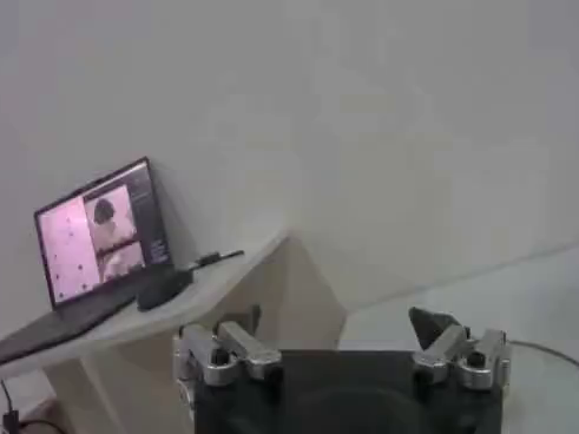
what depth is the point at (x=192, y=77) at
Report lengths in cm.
78.6 cm
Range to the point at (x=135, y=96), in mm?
840 mm
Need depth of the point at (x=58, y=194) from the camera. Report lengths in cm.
97.3 cm
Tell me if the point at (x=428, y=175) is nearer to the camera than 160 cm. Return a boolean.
true
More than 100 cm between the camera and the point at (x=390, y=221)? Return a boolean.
false
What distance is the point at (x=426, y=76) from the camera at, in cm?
63.9 cm
